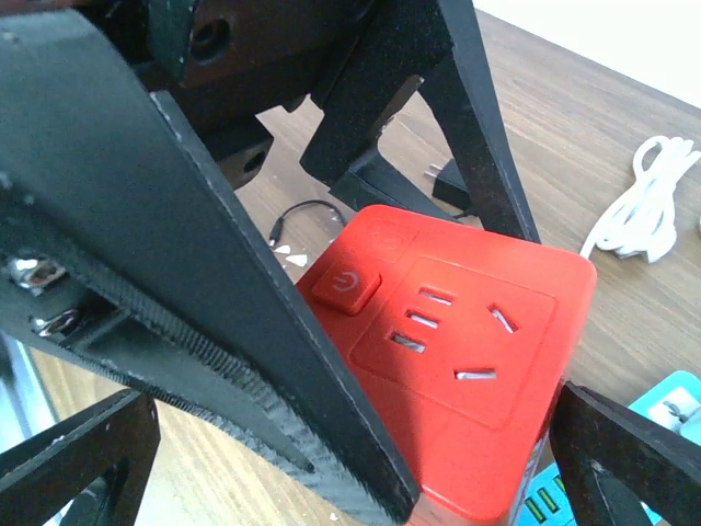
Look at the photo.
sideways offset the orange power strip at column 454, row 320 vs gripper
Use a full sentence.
For the fingers to line up with the orange power strip at column 454, row 320, the hand should shift 2.0 centimeters right.
